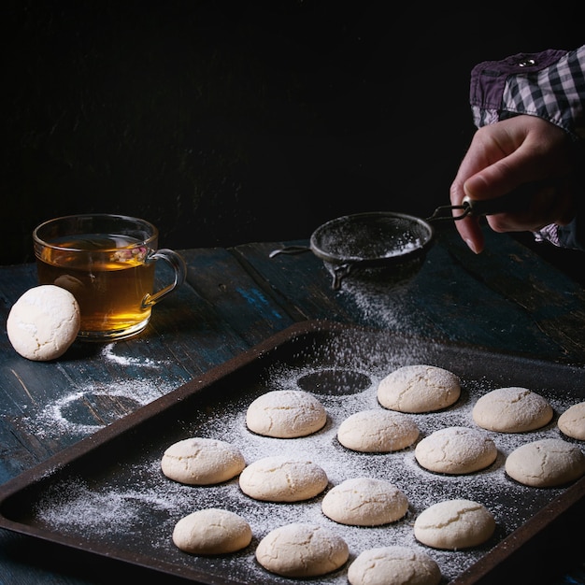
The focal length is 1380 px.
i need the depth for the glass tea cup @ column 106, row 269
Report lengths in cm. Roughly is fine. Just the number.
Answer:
101
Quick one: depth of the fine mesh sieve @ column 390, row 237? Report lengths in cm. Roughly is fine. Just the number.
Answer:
98
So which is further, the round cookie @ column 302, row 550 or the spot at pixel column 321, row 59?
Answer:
spot at pixel column 321, row 59
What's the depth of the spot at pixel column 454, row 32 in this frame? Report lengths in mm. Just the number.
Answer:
1348
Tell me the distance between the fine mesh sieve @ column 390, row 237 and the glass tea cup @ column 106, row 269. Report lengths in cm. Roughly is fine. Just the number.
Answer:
21
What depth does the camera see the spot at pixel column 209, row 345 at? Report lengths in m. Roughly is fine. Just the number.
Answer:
1.05
